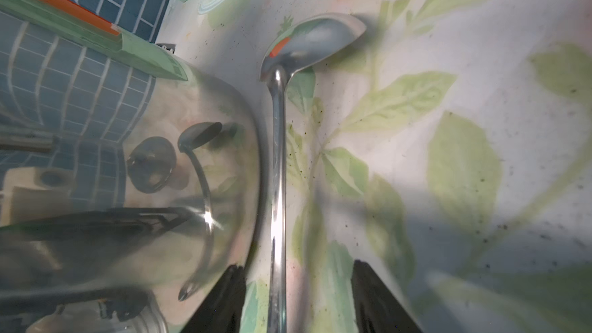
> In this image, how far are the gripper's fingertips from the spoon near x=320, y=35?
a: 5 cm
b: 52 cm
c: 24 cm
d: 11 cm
d
